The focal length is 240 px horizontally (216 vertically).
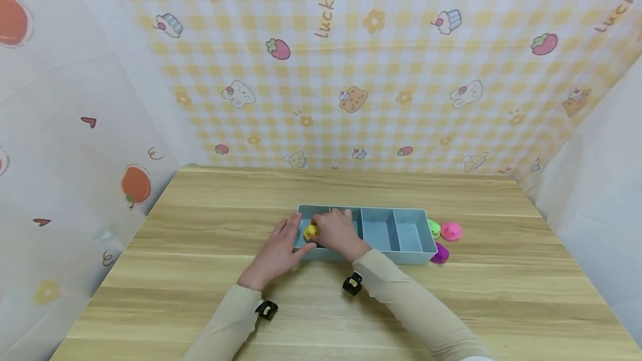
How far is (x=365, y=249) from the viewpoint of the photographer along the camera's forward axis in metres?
0.423

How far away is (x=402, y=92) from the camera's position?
1.783ft

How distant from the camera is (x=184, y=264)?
0.523 meters

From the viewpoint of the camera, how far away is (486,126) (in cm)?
59.8

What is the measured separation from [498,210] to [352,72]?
0.528 meters

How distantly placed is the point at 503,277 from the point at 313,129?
0.555m

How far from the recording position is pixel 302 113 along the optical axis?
582mm

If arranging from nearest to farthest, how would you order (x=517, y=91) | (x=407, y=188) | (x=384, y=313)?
(x=384, y=313)
(x=517, y=91)
(x=407, y=188)

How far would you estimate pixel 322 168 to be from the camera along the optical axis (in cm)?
72.7

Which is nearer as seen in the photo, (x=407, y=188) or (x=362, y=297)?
(x=362, y=297)

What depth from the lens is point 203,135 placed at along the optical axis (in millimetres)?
650

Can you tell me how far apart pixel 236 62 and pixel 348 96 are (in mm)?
246

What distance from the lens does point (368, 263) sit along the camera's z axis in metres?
0.392

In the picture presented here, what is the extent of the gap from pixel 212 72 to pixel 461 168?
70.2 centimetres

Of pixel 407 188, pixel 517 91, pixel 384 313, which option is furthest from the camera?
pixel 407 188

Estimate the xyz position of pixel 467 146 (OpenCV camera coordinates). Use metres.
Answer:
(0.395, -0.103, 0.651)

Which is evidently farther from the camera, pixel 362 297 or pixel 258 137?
pixel 258 137

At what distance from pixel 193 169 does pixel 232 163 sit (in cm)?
11.4

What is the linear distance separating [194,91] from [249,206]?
0.317 meters

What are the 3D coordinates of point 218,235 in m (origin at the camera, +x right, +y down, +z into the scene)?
(-0.236, 0.140, 0.567)

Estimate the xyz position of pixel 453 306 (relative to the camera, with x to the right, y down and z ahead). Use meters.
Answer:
(0.254, 0.268, 0.464)

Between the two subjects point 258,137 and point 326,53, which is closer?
point 326,53

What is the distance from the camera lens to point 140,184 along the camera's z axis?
0.612 metres
